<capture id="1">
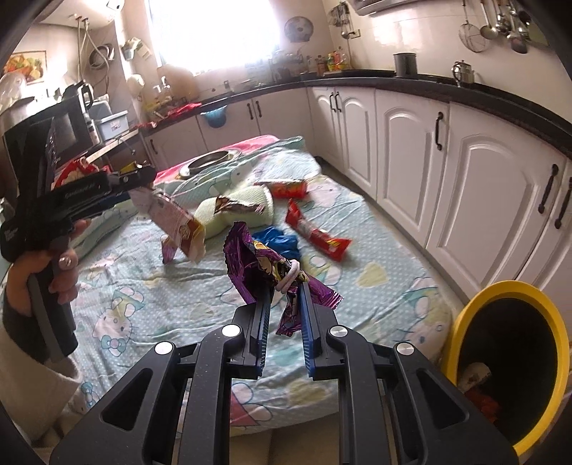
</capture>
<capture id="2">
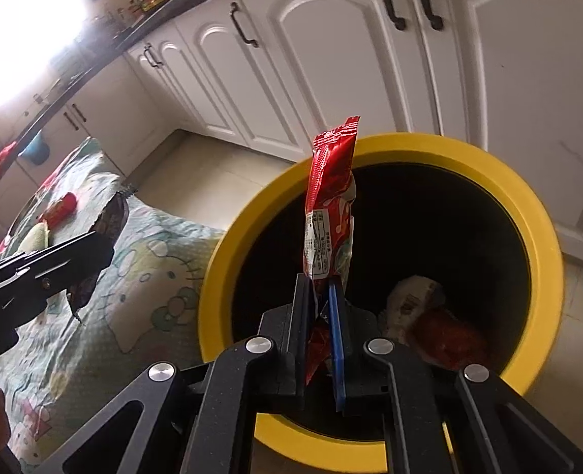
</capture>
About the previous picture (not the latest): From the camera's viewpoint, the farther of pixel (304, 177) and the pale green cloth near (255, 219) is pixel (304, 177).
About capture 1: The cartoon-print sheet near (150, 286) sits 26.4 centimeters from the camera.
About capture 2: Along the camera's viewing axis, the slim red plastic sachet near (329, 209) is 11.8 centimeters out.
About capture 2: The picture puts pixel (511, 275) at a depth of 19.7 centimeters.
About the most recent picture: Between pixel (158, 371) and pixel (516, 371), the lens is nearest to pixel (158, 371).
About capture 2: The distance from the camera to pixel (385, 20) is 37.8 centimeters.
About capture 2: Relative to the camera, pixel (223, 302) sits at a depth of 25.0 centimeters.
